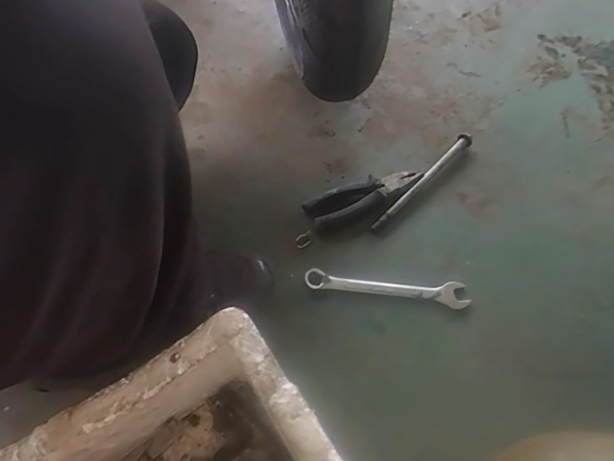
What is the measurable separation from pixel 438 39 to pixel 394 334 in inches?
22.19

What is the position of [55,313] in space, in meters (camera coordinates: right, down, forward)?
(-0.090, 0.030, 0.152)

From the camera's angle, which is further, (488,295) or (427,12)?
(427,12)

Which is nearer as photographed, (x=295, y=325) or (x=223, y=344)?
(x=223, y=344)

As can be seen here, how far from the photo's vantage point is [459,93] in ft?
2.311

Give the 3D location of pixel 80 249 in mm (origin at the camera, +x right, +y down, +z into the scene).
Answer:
(-74, 6, 140)

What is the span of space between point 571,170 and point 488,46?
28.4cm

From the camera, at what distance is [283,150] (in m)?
0.642

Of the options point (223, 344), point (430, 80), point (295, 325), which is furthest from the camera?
point (430, 80)

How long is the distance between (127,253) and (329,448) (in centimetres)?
21.7

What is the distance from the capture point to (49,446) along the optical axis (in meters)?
0.304

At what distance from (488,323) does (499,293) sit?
44 millimetres

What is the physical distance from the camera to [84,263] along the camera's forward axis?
147 millimetres

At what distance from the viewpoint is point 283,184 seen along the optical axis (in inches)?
23.55

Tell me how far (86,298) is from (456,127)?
629 millimetres

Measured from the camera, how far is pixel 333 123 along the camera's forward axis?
0.670 m

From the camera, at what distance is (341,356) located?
0.493 m

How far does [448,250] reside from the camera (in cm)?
56.3

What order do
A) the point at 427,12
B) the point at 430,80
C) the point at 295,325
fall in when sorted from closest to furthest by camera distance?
1. the point at 295,325
2. the point at 430,80
3. the point at 427,12

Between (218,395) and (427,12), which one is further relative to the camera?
(427,12)

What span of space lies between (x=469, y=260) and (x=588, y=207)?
0.681 ft

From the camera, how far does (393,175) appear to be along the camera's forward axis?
0.601 metres

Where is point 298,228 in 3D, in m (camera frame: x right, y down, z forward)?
(-0.012, -0.003, 0.567)
